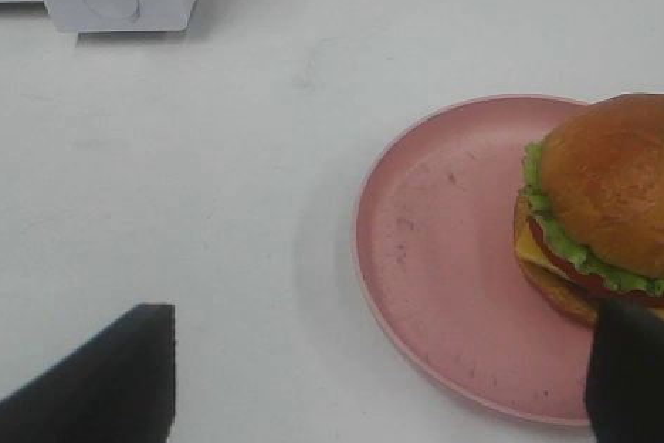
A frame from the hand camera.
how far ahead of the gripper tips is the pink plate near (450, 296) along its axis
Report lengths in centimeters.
About 22.8 centimeters.

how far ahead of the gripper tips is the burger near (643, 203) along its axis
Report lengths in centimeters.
About 17.9 centimeters.

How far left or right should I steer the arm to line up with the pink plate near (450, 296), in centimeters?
4.1 centimeters right to line up with the pink plate near (450, 296).

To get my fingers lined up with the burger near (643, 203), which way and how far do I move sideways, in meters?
About 0.117 meters right, I think.

